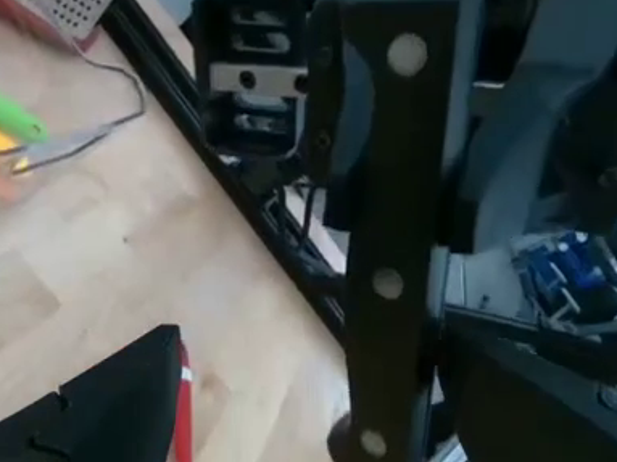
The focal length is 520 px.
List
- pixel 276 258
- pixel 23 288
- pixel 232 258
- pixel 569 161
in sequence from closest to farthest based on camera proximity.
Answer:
pixel 569 161 → pixel 23 288 → pixel 232 258 → pixel 276 258

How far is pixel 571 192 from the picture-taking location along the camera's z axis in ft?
0.453

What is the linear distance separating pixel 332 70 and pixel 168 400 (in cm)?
9.4

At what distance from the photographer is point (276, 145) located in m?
0.191

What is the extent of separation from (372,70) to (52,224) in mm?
327

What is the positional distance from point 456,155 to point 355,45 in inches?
0.96

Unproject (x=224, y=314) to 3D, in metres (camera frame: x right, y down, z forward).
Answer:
(-0.076, 0.075, 0.461)

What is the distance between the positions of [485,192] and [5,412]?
0.274 m

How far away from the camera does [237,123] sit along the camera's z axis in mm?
195

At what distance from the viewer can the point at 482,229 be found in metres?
0.088

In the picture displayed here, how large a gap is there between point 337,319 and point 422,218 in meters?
0.530

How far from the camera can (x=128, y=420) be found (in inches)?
2.83

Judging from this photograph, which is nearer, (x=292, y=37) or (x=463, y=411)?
(x=463, y=411)

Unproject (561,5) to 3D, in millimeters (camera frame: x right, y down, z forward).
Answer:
(55, -50, 122)

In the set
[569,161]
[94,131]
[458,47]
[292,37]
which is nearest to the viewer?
[458,47]

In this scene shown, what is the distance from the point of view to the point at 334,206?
9.2 centimetres

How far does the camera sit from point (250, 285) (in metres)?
0.522

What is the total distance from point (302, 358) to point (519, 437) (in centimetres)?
46.5

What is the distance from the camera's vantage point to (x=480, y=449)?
0.297ft

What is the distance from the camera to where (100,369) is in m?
0.079

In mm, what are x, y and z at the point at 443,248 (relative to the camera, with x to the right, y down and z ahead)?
(23, 3, 94)

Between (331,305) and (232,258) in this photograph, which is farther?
(331,305)

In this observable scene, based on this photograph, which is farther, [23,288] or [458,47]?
[23,288]
